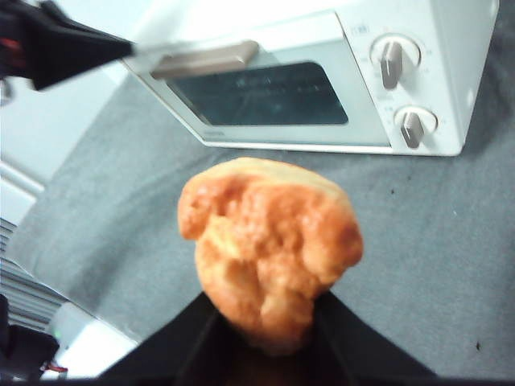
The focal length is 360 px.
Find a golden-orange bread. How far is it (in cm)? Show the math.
Position in the image: (274, 228)
Endpoints: (182, 192), (328, 287)
Size in pixels = √((328 − 182)² + (287 − 192)²) = 174 px
Real size ≈ 4.4 cm
Distance = focal length × real size / size in pixels = 360 × 4.4 / 174 = 9.1 cm
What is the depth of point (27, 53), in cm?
32.3
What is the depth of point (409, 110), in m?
0.313
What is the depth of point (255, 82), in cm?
39.0
